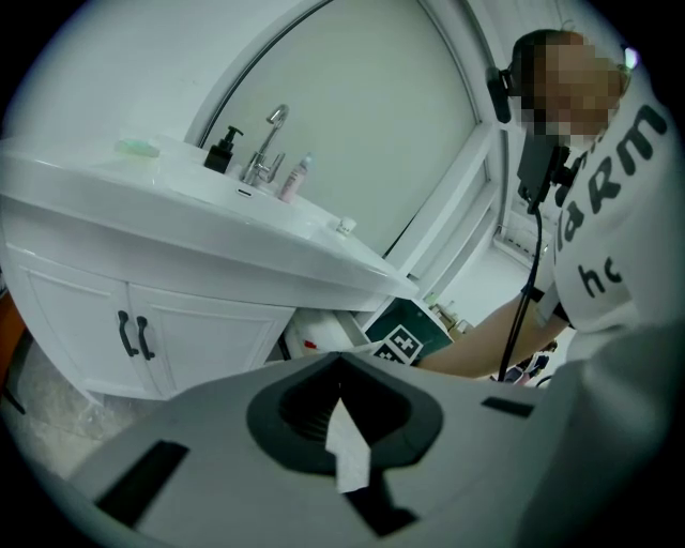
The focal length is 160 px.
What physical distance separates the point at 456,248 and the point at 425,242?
40.16 inches

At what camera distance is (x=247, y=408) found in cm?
4.5

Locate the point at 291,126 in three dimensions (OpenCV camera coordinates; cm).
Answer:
(-22.4, -66.9, 56.6)

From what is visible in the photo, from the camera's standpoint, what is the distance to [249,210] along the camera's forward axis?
0.397 metres

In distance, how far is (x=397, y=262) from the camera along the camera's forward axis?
4.870 feet

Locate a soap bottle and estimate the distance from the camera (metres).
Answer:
[223, 151], 0.331 metres

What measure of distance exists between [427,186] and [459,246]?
1213 mm

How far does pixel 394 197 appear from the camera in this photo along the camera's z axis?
114.7cm

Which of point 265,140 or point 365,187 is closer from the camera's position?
point 265,140

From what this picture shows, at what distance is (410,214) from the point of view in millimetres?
1370

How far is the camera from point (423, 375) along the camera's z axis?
7.3 cm

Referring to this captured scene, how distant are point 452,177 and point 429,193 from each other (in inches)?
11.19

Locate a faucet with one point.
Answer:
[269,134]

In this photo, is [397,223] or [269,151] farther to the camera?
[397,223]

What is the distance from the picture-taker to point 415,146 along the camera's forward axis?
0.927 meters

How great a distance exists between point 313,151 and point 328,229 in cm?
44.7

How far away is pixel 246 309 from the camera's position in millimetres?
253

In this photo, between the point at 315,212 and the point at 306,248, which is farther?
the point at 315,212

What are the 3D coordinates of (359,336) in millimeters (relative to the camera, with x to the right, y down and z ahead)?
(58, 201, 496)
